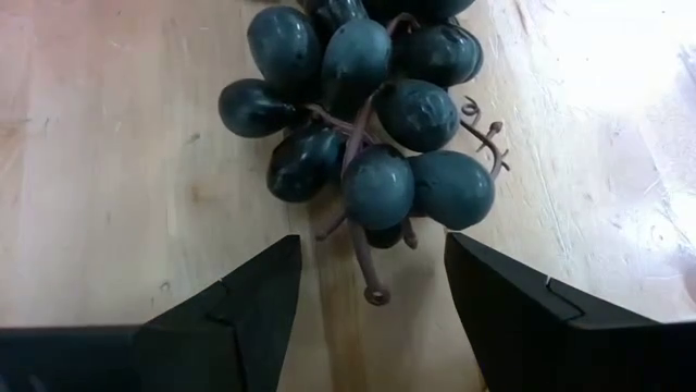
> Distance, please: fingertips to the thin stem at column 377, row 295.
12 millimetres
